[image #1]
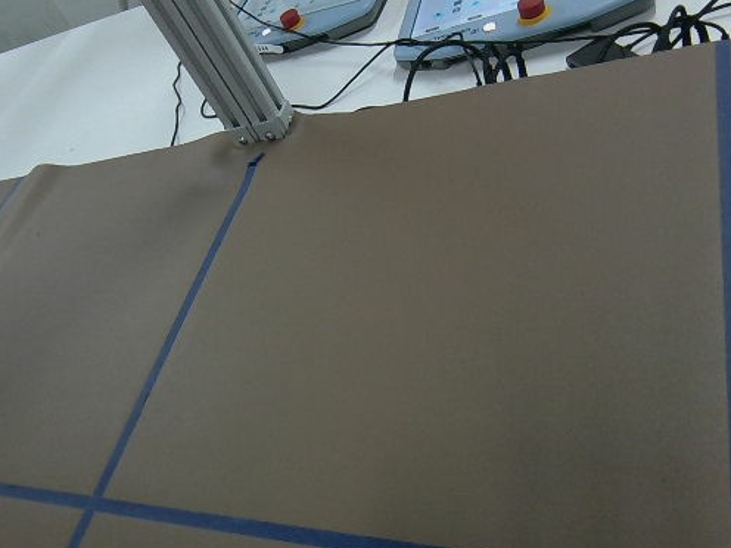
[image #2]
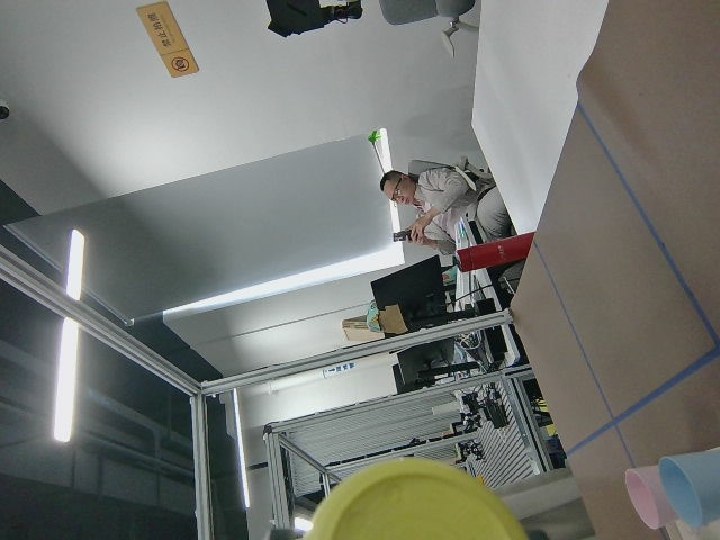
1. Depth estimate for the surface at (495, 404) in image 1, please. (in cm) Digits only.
39.3
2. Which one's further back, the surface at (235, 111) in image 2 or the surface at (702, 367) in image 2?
surface at (235, 111) in image 2
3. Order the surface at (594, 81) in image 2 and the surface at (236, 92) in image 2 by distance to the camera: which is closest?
surface at (594, 81) in image 2
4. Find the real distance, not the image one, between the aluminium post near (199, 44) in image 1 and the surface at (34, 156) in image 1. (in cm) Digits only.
72.5
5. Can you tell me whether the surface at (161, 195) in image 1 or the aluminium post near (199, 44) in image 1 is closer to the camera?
aluminium post near (199, 44) in image 1
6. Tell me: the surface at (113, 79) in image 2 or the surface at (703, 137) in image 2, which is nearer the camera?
surface at (703, 137) in image 2
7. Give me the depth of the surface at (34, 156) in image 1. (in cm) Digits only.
117.7
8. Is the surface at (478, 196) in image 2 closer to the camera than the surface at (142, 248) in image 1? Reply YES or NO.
NO
